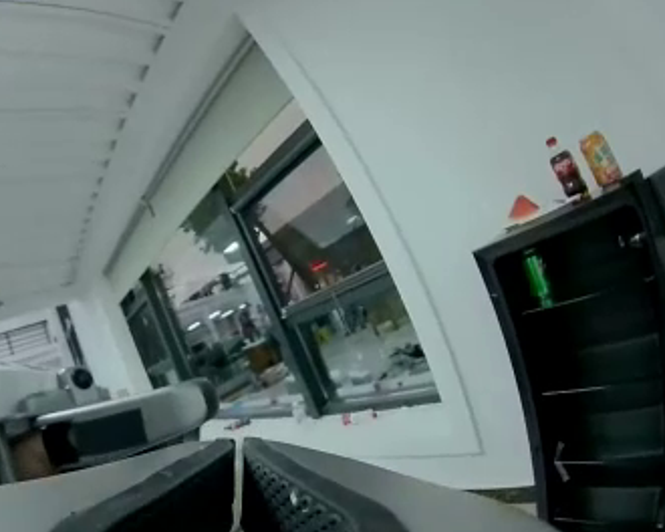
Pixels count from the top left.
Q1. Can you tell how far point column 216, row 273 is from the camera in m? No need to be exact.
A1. 2.2

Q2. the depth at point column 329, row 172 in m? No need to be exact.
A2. 1.6

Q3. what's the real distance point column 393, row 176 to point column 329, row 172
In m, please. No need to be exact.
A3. 0.6

